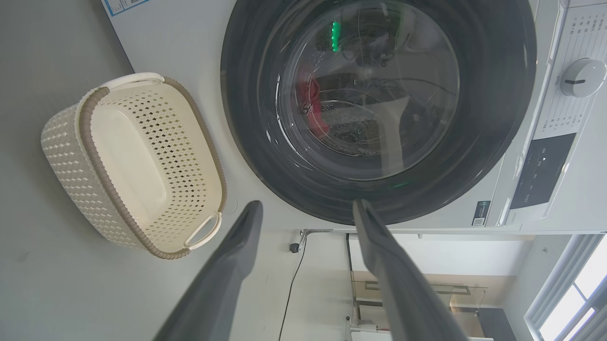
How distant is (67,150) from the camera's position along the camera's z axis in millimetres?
247

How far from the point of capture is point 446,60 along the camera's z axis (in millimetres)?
369

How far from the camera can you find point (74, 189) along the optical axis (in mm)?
281
